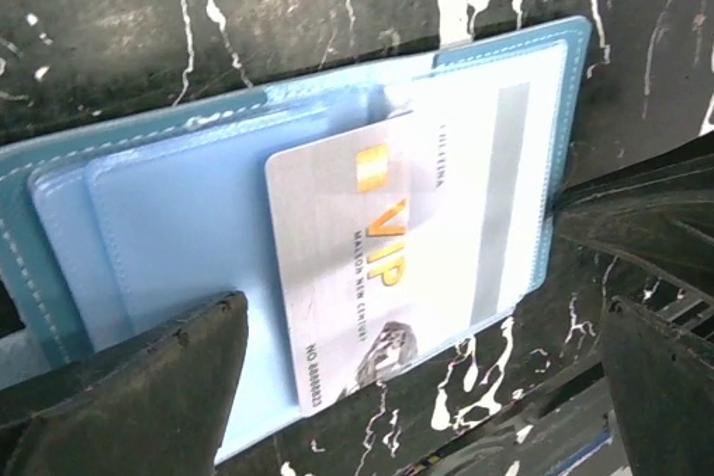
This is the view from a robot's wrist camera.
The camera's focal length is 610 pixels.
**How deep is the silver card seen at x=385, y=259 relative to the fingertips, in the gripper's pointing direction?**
Approximately 1.0 in

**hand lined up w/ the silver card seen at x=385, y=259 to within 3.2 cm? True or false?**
True

